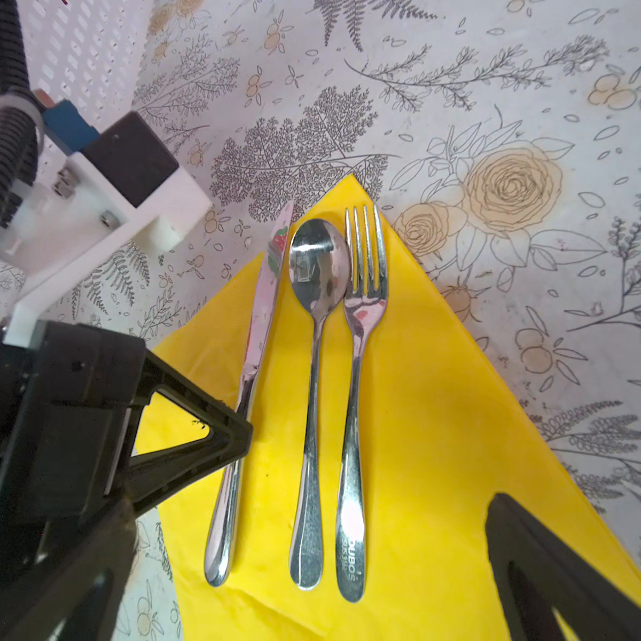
> Should the gripper move right or left so that it ends up farther from the knife located at x=226, y=510?
Right
> Would a straight-line move of 5 centimeters from the gripper's fingertips be enough to reach the napkin located at x=453, y=446?
Nope
> Someone wants to drag the napkin located at x=453, y=446 to the spoon located at x=318, y=255. Do they drag it right or left in the picture?
Left
> Moving the napkin located at x=453, y=446 toward the spoon located at x=318, y=255: up or down, as seen in the picture?
Up
> Should the spoon located at x=318, y=255 go down or up in the frame in order to reach the knife located at x=226, y=510?
Down
> Would the fingertips undershoot the knife located at x=226, y=510 if the gripper advanced 4 centimeters?
Yep
